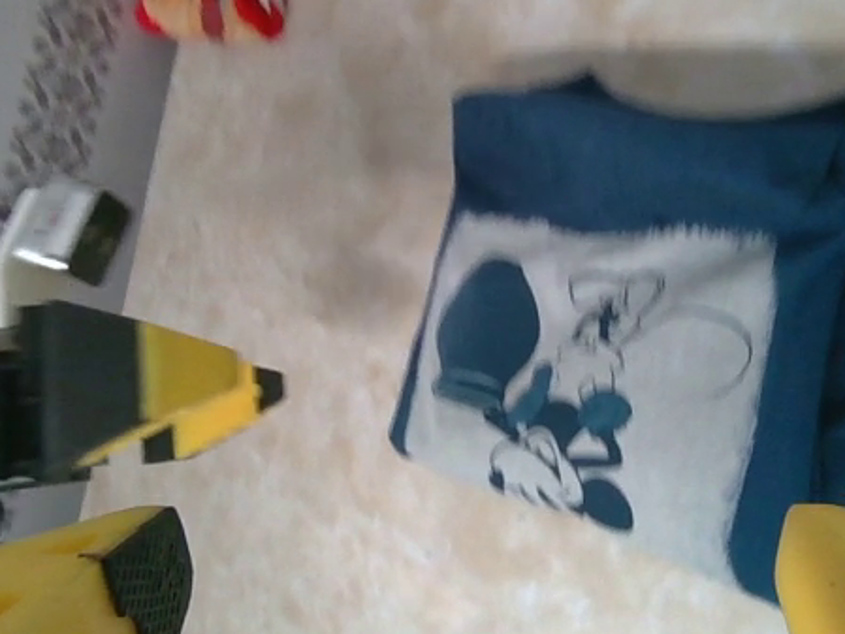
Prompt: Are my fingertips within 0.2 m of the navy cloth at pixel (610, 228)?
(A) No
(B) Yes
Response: A

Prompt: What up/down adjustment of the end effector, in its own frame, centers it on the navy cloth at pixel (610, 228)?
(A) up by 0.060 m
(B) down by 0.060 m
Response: B

